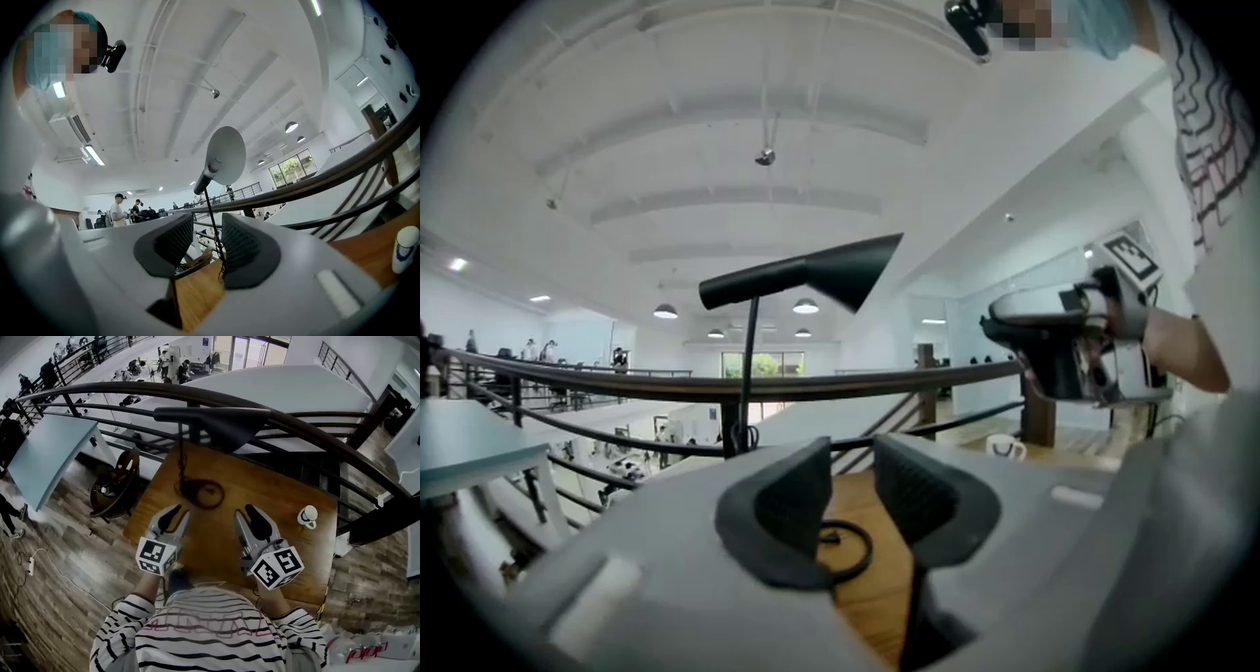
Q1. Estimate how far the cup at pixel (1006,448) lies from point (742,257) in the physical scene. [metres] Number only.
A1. 5.51

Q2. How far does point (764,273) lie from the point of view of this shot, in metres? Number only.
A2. 0.27

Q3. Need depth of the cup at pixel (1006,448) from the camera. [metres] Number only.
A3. 0.42

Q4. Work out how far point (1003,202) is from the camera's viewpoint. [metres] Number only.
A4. 1.35

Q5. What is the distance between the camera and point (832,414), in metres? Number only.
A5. 2.36

